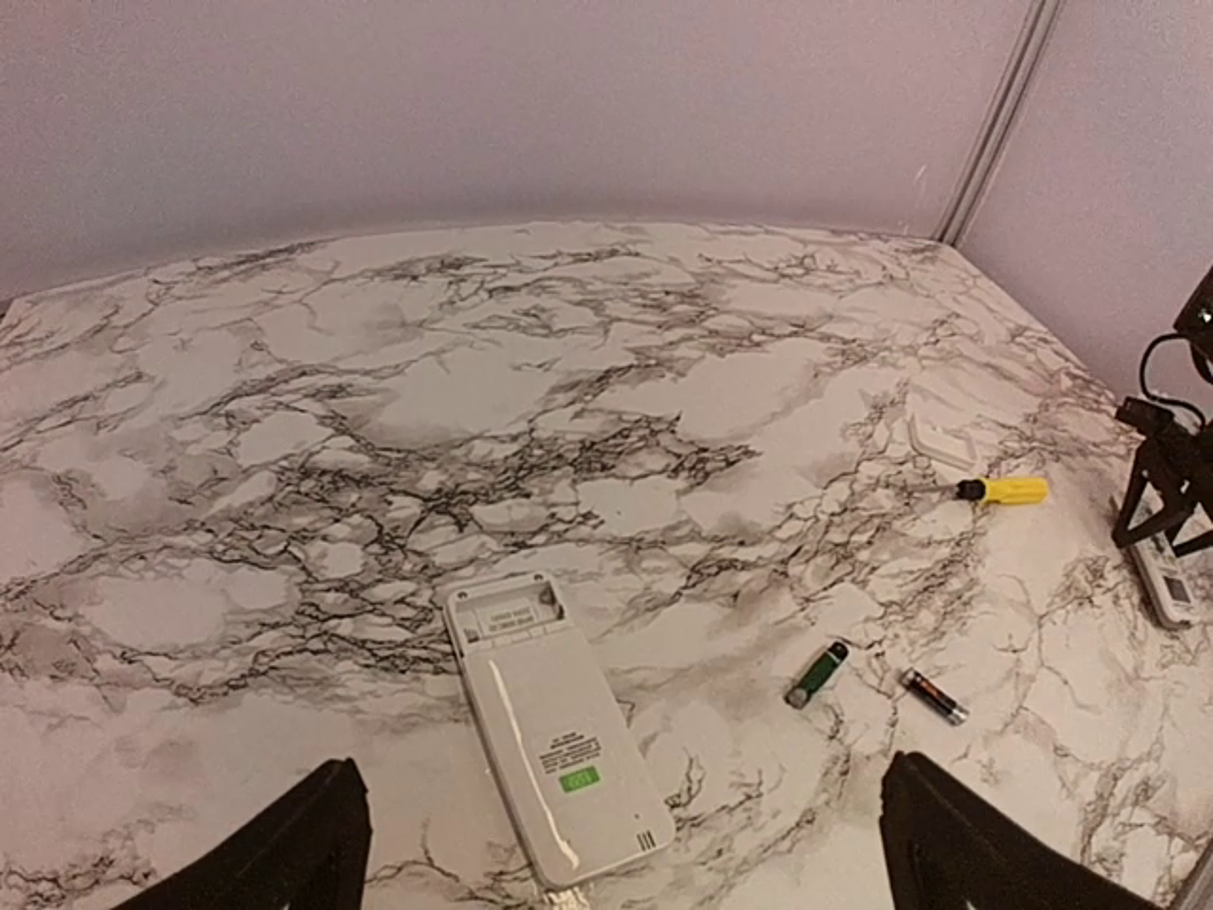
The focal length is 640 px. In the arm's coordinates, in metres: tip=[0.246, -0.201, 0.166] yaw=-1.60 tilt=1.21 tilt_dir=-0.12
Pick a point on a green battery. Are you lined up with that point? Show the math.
Green battery: pixel (823, 668)
Spot straight below the gripper: (537, 902)
Gap right in the picture ≈ 0.131 m
Gap up in the picture ≈ 0.108 m
Picture right, in the arm's axes = (cos(yaw), sin(yaw)) = (cos(-1.60), sin(-1.60)) = (-0.029, -1.000)
Picture up, in the arm's axes = (-sin(yaw), cos(yaw)) = (1.000, -0.029)
Move = gap right × picture right + gap up × picture up = 0.131 × (-0.029, -1.000) + 0.108 × (1.000, -0.029) = (0.104, -0.134) m
Goal = tip + move = (0.246, -0.201) + (0.104, -0.134) = (0.350, -0.335) m
Distance to move = √(0.104² + (-0.134)²) = 0.170 m
Lined up (within 0.02 m)? 0.170 ≥ 0.02, so no
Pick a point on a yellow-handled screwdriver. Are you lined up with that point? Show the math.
Yellow-handled screwdriver: pixel (1013, 491)
Spot straight below the gripper: (537, 902)
Gap right in the picture ≈ 0.322 m
Gap up in the picture ≈ 0.247 m
Picture right, in the arm's axes = (cos(yaw), sin(yaw)) = (cos(-1.60), sin(-1.60)) = (-0.029, -1.000)
Picture up, in the arm's axes = (-sin(yaw), cos(yaw)) = (1.000, -0.029)
Move = gap right × picture right + gap up × picture up = 0.322 × (-0.029, -1.000) + 0.247 × (1.000, -0.029) = (0.238, -0.329) m
Goal = tip + move = (0.246, -0.201) + (0.238, -0.329) = (0.484, -0.530) m
Distance to move = √(0.238² + (-0.329)²) = 0.406 m
Lined up (within 0.02 m)? 0.406 ≥ 0.02, so no
